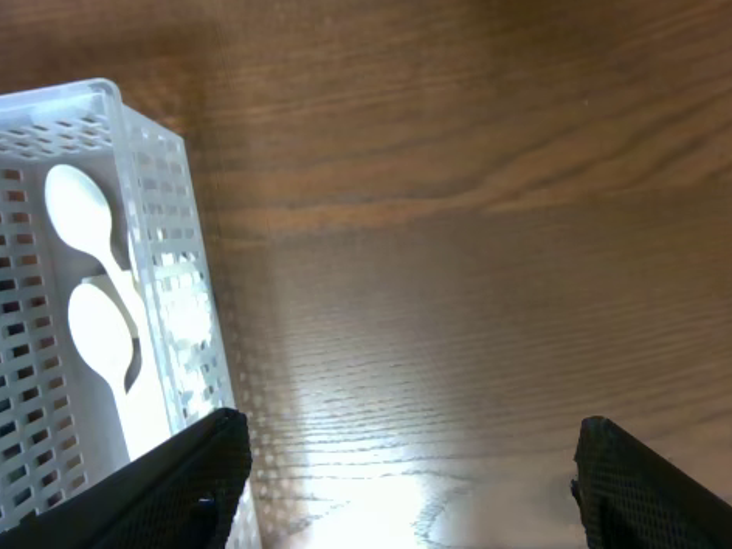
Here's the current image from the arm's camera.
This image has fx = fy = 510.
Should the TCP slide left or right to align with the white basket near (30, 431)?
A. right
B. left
B
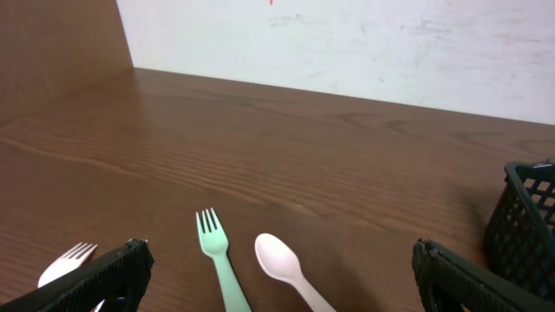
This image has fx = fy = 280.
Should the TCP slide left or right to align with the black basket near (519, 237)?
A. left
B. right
B
